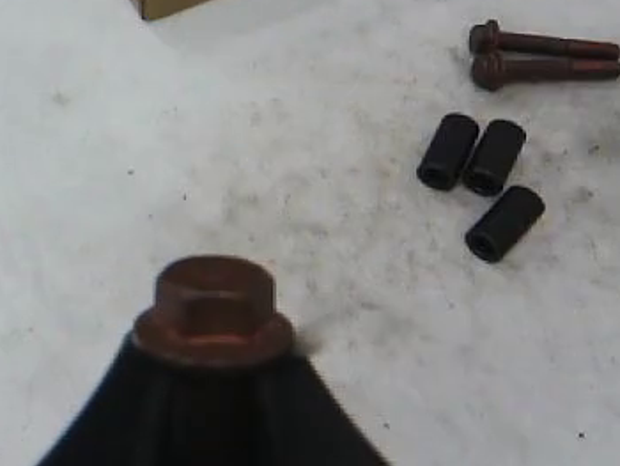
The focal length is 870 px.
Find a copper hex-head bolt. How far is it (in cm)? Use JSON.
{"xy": [488, 36], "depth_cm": 43.1}
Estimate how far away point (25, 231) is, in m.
0.377
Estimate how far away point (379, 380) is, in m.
0.348
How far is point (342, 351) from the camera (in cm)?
35.4
